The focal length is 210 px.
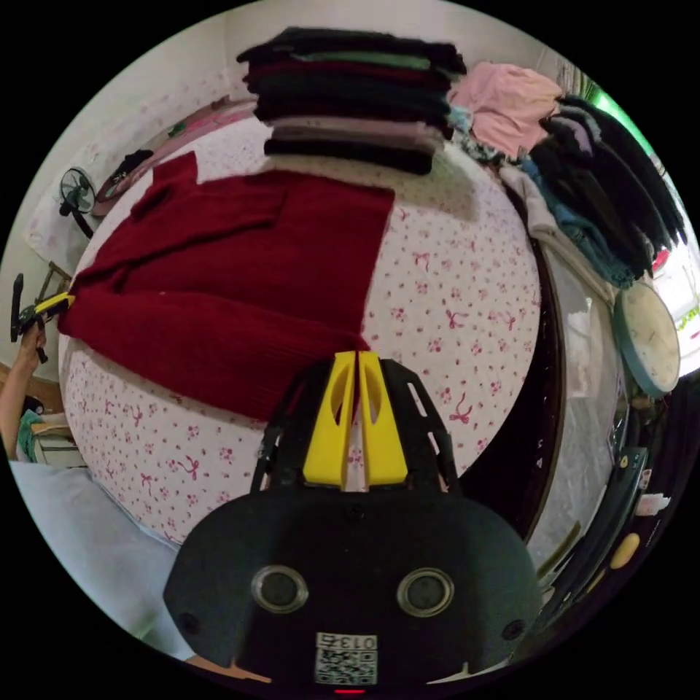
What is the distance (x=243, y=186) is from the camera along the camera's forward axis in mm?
262

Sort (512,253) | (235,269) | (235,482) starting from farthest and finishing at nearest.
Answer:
1. (512,253)
2. (235,269)
3. (235,482)

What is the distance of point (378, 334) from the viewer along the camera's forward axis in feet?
0.722

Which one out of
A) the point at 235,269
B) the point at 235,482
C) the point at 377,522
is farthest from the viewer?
the point at 235,269

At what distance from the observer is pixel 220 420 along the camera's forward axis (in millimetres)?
188

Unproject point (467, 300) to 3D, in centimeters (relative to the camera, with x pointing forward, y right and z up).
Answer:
(23.9, 15.3, 7.4)

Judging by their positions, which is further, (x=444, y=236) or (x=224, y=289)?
(x=444, y=236)

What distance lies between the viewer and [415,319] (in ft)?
0.744

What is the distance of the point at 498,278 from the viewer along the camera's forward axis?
9.99 inches

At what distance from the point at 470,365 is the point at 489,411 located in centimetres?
6.1

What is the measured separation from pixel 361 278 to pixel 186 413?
260 mm

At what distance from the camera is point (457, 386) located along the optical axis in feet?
0.693

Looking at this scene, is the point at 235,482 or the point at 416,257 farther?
the point at 416,257

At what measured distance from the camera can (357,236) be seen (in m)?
0.240

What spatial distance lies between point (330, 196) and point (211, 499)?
435 millimetres

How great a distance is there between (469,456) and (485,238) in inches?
13.44

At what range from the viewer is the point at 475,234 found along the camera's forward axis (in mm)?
274

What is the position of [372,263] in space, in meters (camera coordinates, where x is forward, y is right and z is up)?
(0.234, 0.026, 0.112)

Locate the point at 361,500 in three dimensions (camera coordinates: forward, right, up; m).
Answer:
(0.048, 0.003, -0.040)

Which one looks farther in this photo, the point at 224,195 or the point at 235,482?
the point at 224,195

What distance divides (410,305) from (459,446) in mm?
172

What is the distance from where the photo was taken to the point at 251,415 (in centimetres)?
18.7

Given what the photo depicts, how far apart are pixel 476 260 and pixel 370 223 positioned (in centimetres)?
16.9
